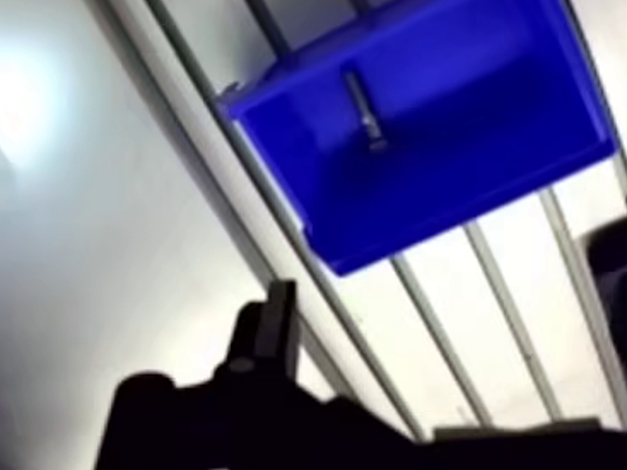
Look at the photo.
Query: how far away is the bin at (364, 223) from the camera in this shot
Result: 13.5 in
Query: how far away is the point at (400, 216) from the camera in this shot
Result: 13.1 in
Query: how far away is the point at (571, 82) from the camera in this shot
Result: 12.4 in
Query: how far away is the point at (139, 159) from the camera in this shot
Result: 14.8 in
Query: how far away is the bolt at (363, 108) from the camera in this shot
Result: 13.8 in
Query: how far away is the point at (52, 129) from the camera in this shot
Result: 14.6 in
